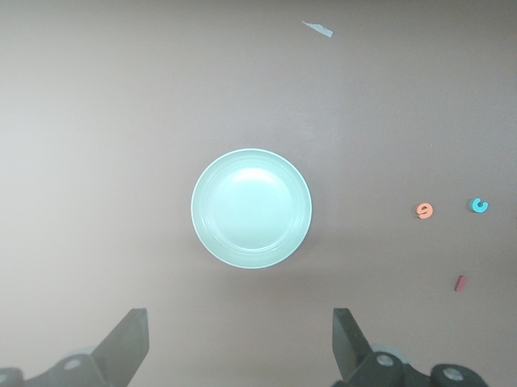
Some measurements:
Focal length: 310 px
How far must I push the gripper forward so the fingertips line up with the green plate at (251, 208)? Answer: 0.371 metres
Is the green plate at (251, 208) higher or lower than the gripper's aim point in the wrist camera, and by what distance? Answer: Up by 0.010 metres
